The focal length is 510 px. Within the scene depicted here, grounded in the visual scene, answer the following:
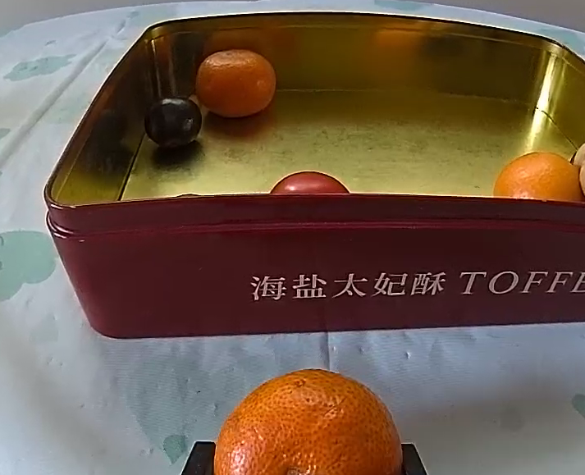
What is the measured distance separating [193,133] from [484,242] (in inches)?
6.02

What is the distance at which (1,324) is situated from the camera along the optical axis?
15.8cm

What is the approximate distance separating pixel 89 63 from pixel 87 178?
0.23 metres

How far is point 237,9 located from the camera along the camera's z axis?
0.43 m

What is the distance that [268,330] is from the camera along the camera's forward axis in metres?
0.15

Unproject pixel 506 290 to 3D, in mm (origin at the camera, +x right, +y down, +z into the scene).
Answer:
(66, 15, 147)

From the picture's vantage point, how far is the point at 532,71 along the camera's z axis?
27.4cm

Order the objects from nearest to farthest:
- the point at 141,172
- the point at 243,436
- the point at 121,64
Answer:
the point at 243,436
the point at 121,64
the point at 141,172

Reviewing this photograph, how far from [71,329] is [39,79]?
0.26 metres

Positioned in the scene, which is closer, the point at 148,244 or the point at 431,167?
the point at 148,244

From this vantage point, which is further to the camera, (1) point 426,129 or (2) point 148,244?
(1) point 426,129

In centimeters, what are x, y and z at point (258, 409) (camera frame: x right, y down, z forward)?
(-0.7, 3.5, 10.0)

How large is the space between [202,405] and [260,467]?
4.9cm

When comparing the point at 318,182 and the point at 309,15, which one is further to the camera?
the point at 309,15

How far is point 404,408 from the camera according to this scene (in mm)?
135

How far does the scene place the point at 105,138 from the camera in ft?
0.61

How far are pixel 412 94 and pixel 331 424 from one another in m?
0.24

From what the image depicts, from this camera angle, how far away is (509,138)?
25.9cm

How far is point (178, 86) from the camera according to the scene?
27.4cm

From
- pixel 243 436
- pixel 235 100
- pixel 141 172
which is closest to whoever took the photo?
pixel 243 436

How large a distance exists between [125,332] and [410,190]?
132 mm

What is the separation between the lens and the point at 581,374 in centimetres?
14.2

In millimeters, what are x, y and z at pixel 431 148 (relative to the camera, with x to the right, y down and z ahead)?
(69, -46, 244)
